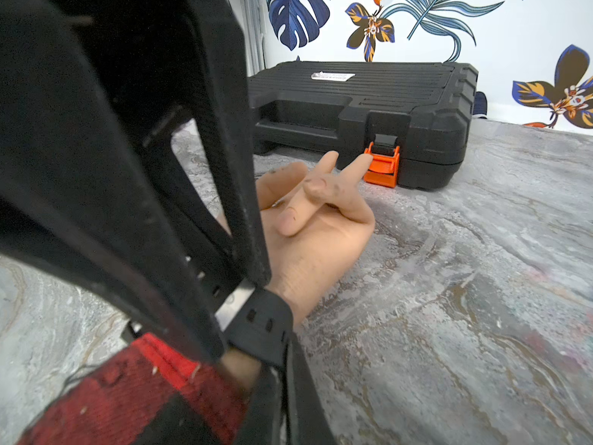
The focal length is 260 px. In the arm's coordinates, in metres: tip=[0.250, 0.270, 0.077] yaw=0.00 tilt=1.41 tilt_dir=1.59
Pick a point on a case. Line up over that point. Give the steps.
Case: pixel (321, 106)
Going straight down, the gripper lands at: (296, 430)
Offset right in the picture ≈ 0.041 m
Offset up in the picture ≈ 0.287 m
Picture right, in the arm's axes = (cos(yaw), sin(yaw)) = (cos(0.00), sin(0.00)) = (1.000, 0.000)
Picture up, in the arm's axes = (-sin(yaw), cos(yaw)) = (0.000, 1.000)
Move = offset right × picture right + offset up × picture up = 0.041 × (1.000, 0.000) + 0.287 × (0.000, 1.000) = (0.041, 0.287) m
New position = tip + move = (0.250, 0.270) + (0.041, 0.287) = (0.291, 0.557) m
Length of the move = √(0.041² + 0.287²) = 0.290 m
Lined up to begin with (within 0.02 m)? 0.290 ≥ 0.02, so no
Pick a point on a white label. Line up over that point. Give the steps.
White label: pixel (321, 76)
Going straight down, the gripper lands at: (296, 430)
Offset right in the picture ≈ 0.054 m
Offset up in the picture ≈ 0.416 m
Picture right, in the arm's axes = (cos(yaw), sin(yaw)) = (cos(0.00), sin(0.00)) = (1.000, 0.000)
Picture up, in the arm's axes = (-sin(yaw), cos(yaw)) = (0.000, 1.000)
Move = offset right × picture right + offset up × picture up = 0.054 × (1.000, 0.000) + 0.416 × (0.000, 1.000) = (0.054, 0.416) m
New position = tip + move = (0.250, 0.270) + (0.054, 0.416) = (0.304, 0.686) m
Length of the move = √(0.054² + 0.416²) = 0.419 m
Lined up to begin with (within 0.02 m)? 0.419 ≥ 0.02, so no
